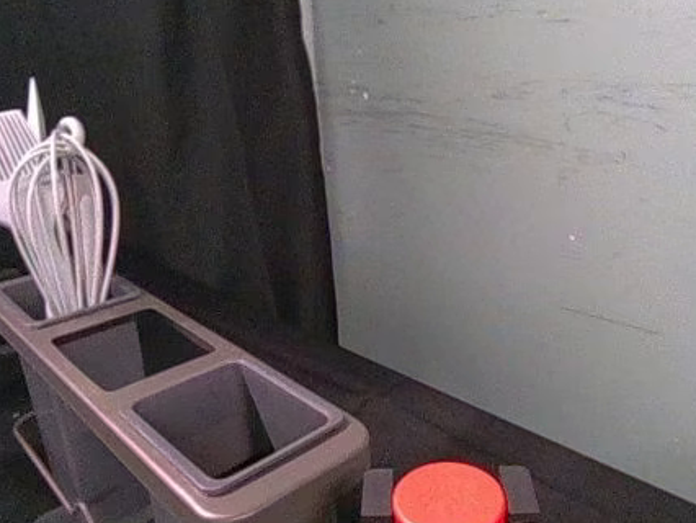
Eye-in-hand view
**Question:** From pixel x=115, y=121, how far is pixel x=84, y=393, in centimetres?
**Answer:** 72 cm

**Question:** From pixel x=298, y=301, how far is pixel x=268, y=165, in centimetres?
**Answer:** 22 cm

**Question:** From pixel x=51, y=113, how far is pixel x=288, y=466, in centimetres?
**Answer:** 78 cm

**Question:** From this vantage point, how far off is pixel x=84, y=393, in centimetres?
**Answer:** 24 cm

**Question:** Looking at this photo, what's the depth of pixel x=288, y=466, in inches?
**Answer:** 8 in

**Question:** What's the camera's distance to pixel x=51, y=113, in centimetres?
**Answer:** 84 cm

